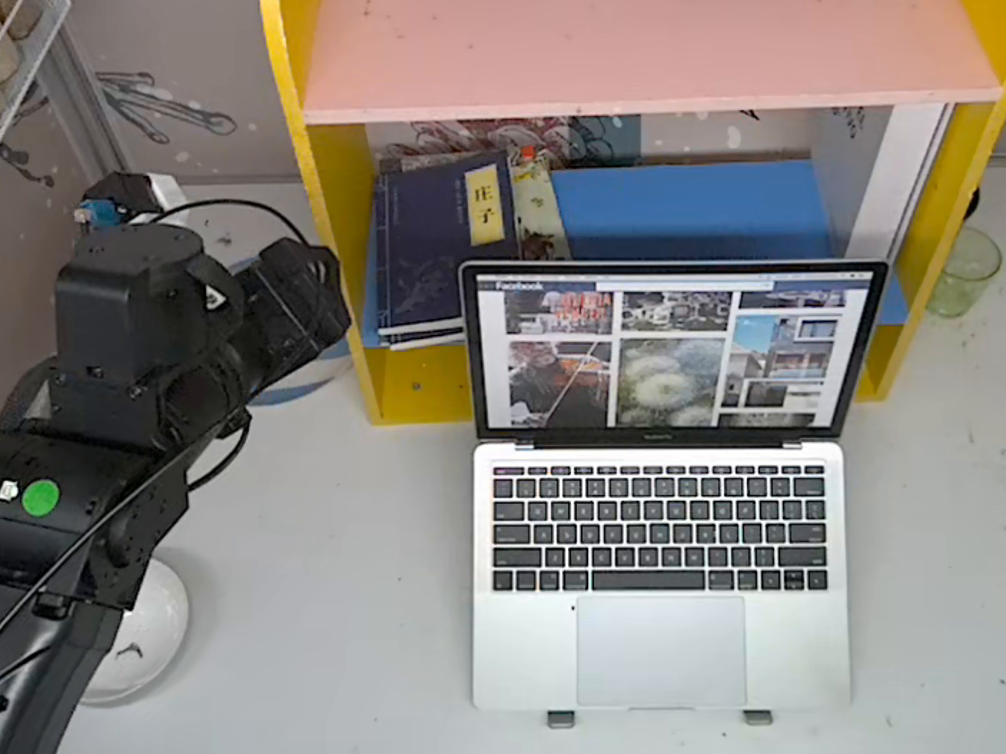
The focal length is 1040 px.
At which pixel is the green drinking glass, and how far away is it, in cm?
(952, 295), 108.2 cm
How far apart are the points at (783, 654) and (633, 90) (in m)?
0.47
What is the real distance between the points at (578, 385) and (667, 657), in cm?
24.0
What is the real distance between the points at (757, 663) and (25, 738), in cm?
55.8
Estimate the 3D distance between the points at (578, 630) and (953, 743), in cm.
31.3
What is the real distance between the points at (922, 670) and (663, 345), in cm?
35.9
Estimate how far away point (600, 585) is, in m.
0.84
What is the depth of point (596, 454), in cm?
84.7
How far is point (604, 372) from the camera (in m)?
0.80
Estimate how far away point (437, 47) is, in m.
0.76
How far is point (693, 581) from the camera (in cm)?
84.5
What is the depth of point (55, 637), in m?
0.42
